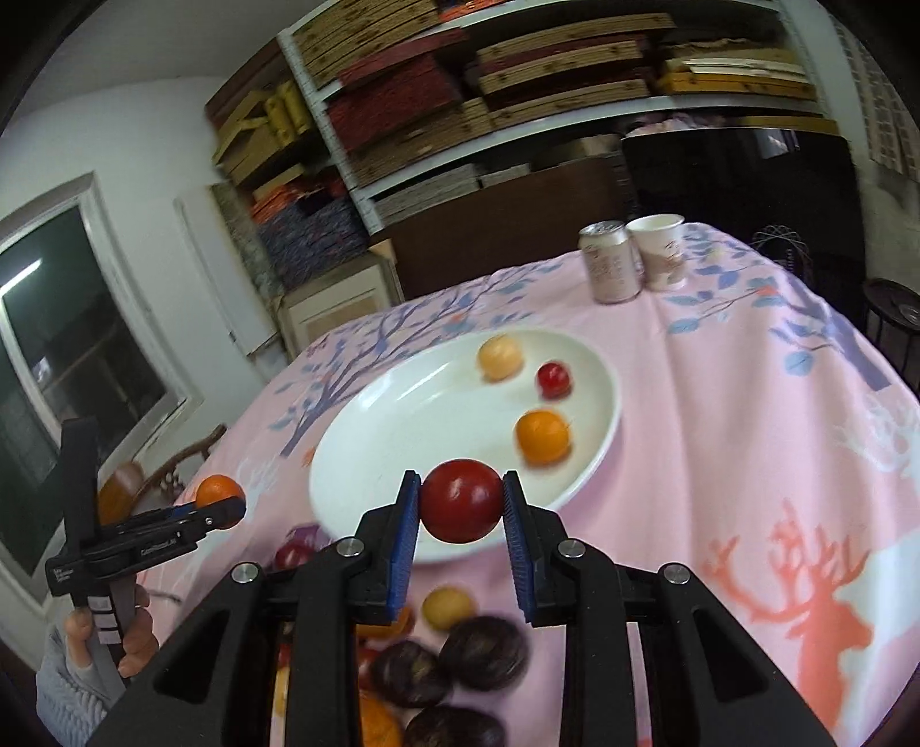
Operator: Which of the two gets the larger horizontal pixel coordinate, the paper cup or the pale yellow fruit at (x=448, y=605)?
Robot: The paper cup.
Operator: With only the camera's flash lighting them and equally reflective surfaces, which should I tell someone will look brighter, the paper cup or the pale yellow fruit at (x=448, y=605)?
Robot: The pale yellow fruit.
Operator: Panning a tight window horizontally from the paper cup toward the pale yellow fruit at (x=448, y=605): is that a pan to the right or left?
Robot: Left.
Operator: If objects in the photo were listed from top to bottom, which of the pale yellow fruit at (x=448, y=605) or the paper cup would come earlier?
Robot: The paper cup.
